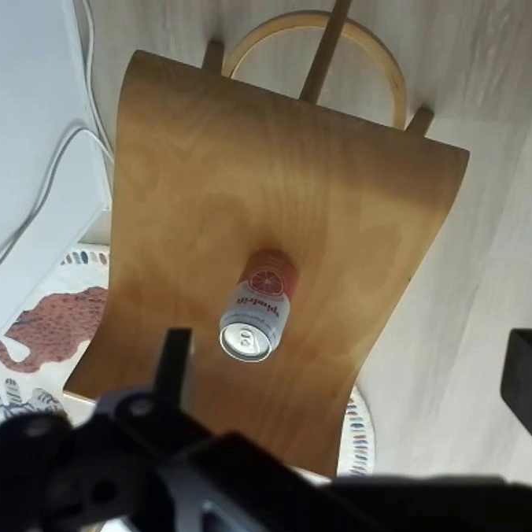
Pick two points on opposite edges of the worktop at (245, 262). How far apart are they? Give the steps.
True size ~ 34.3 cm
Edges: (112, 218), (392, 311)
Size in pixels = sqrt((392 - 112)**2 + (311 - 218)**2) = 295 px
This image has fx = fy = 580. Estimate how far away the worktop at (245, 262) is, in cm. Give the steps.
Depth = focal length * true size / size in pixels = 580 * 34.3 / 295 = 67.4 cm
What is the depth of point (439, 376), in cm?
153.6
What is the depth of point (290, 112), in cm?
58.5
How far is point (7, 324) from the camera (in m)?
1.08
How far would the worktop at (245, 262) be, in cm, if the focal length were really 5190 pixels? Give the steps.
Depth = focal length * true size / size in pixels = 5190 * 34.3 / 295 = 603.4 cm
